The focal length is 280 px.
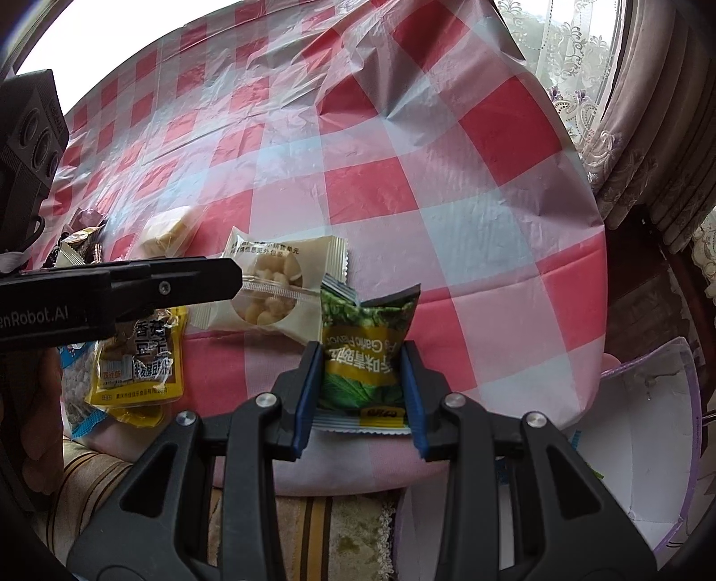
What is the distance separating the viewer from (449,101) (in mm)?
158

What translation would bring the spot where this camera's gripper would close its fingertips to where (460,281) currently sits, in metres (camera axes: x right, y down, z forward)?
(0.051, -0.035, 0.012)

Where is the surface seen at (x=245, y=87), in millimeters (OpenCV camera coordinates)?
(-155, -252, 276)

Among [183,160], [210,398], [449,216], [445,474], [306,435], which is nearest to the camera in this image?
[306,435]

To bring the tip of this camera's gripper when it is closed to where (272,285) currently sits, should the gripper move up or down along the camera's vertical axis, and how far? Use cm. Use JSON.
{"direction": "up", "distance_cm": 3.3}

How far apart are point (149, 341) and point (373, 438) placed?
0.136 m

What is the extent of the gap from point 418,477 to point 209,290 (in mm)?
124

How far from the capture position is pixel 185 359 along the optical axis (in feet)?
0.436

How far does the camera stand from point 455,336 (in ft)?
0.419

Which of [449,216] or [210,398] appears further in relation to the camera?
[449,216]

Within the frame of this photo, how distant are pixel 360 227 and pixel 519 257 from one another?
0.316 ft

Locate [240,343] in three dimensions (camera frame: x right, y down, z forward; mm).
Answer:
(-66, 35, 136)

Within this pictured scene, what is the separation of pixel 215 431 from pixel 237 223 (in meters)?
0.147

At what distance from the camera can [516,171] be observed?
0.468 ft

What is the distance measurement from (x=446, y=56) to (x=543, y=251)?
154 mm

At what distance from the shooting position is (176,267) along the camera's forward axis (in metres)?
0.090

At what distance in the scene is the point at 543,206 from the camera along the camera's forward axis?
5.39 inches

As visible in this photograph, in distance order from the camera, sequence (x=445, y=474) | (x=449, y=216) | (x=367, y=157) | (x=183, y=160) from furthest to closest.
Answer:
(x=183, y=160) → (x=367, y=157) → (x=449, y=216) → (x=445, y=474)

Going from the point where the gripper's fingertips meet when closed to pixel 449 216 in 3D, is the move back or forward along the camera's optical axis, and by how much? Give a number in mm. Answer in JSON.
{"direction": "forward", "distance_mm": 31}

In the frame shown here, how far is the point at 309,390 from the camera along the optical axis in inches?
3.45

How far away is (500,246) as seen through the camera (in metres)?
0.145

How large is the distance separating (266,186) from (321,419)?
0.166m

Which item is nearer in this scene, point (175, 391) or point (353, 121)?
point (175, 391)

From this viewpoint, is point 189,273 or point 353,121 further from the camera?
point 353,121

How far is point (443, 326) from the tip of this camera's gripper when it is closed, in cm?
4.1

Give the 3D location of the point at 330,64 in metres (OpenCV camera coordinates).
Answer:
(-0.033, -0.227, 0.226)

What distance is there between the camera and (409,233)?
158 mm
